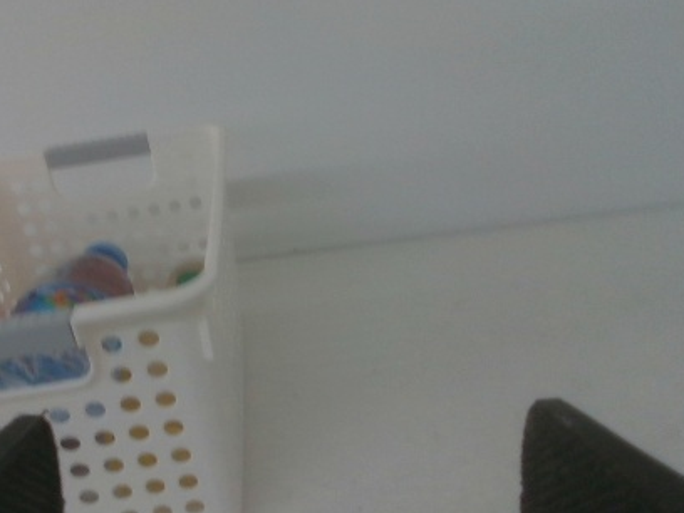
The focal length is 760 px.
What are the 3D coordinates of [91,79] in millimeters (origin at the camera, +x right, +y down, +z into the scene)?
(-189, -134, 562)

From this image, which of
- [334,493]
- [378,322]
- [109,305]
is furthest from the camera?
[378,322]

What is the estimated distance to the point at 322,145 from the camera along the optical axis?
60.3 centimetres

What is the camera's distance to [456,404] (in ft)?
1.475

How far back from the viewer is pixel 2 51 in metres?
0.545

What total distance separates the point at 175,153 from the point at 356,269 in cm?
18.5

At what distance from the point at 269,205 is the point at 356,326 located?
0.138 metres

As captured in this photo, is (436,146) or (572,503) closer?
(572,503)

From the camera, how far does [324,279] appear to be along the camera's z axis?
61.7cm

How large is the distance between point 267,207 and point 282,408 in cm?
20.7

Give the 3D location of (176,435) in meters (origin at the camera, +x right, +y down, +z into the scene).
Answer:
(-0.067, 0.073, 0.303)

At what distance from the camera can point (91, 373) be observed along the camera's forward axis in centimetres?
27.8

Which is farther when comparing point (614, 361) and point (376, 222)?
point (376, 222)

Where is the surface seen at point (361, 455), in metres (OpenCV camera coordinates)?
(0.010, 0.108, 0.416)

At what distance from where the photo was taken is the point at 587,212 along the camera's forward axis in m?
0.647

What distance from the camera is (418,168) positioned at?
0.618m

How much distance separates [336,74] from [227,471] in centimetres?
34.7

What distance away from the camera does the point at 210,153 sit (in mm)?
521

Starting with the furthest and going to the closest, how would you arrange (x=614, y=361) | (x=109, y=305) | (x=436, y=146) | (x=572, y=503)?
(x=436, y=146), (x=614, y=361), (x=109, y=305), (x=572, y=503)

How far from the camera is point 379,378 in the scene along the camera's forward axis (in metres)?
0.483

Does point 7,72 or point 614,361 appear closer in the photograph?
point 614,361

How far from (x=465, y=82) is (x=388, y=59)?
2.44 inches

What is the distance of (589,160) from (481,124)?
3.62 inches
